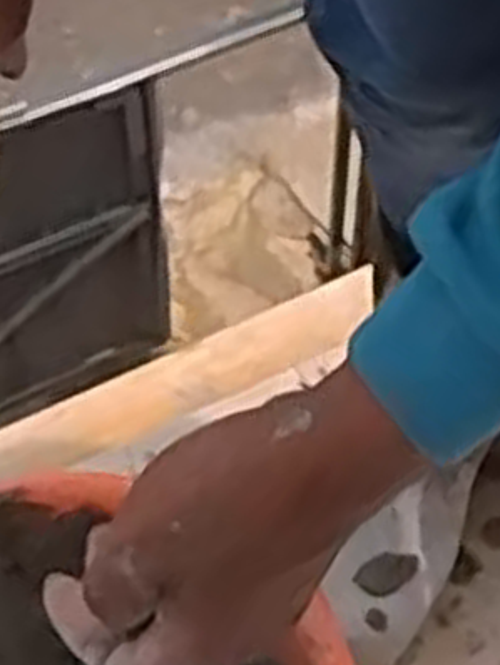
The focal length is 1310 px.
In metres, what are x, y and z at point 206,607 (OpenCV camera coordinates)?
(-0.012, 0.079, 0.368)

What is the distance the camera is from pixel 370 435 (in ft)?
1.207

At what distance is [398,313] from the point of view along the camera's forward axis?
0.363 meters

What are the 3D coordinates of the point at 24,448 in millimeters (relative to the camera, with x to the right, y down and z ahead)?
(-148, 77, 859)

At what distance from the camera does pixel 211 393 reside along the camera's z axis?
0.878 meters

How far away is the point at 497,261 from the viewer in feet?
1.095

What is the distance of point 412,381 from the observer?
349mm

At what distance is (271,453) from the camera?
368 mm

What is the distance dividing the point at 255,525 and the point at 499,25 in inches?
6.72

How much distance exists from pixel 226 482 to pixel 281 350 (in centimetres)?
51.8

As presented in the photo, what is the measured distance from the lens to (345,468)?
36.9 cm

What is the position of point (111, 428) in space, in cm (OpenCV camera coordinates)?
(-9.1, 6.4, 86.3)

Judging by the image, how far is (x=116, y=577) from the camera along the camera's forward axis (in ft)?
1.249

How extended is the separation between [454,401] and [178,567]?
0.091 m

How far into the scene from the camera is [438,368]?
13.56 inches
